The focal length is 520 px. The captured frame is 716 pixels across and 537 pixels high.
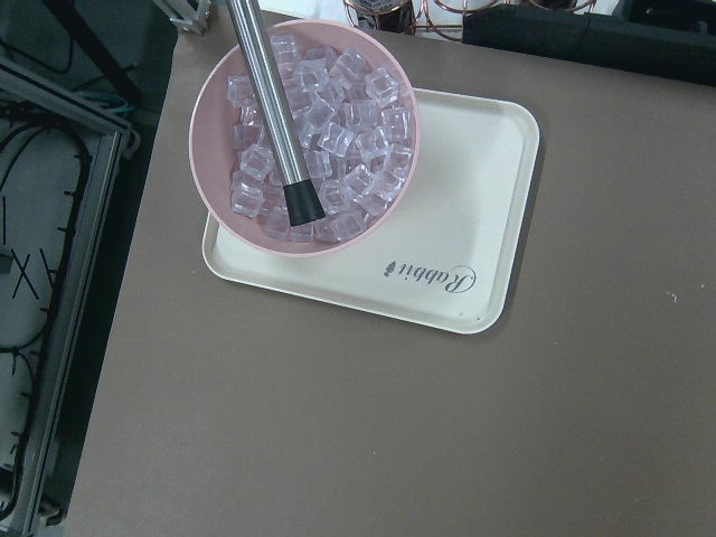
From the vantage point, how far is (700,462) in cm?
46.8

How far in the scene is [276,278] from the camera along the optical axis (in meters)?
0.54

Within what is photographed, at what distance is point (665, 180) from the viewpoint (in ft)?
1.53

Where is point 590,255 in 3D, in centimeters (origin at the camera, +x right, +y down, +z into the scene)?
(21.3, -1.5, 48.0)

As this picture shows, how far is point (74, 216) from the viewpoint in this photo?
1184 mm

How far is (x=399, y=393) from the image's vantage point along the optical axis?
518mm

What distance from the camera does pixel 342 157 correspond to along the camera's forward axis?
1.541ft

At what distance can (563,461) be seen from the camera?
0.49m

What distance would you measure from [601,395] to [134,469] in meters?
0.49

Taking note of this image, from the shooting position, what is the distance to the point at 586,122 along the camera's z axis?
47.8 cm

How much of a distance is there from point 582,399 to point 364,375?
20.8 centimetres

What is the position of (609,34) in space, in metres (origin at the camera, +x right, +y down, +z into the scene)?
(0.214, -0.203, 0.444)

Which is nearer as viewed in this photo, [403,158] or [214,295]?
[403,158]

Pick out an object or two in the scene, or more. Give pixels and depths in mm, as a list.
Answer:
- tray (448,201): 503 mm

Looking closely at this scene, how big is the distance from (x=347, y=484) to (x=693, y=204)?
422mm

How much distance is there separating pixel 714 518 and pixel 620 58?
42.4 centimetres

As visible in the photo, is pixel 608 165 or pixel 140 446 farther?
pixel 140 446
